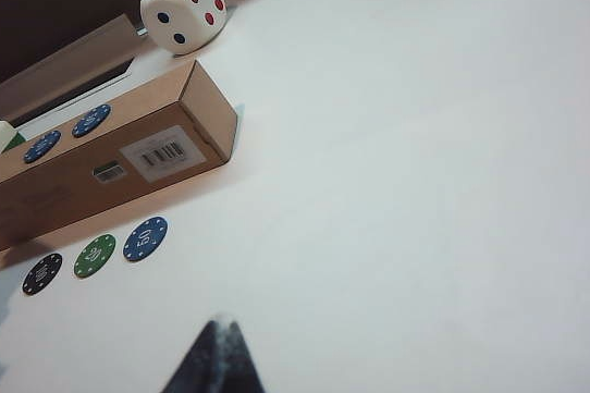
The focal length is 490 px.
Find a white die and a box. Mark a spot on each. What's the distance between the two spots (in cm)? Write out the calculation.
White die: pixel (183, 7), depth ≈ 60.2 cm
Box: pixel (167, 131), depth ≈ 38.2 cm
Gap in the image plane ≈ 15.3 cm
Depth gap = 60.2 − 38.2 = 22.0 cm
Distance = √(gap in the image plane² + depth gap²) = √(15.3² + 22.0²) = 26.8 cm
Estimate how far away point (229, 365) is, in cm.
8.3
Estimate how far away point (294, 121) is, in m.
0.39
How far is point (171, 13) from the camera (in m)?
0.61
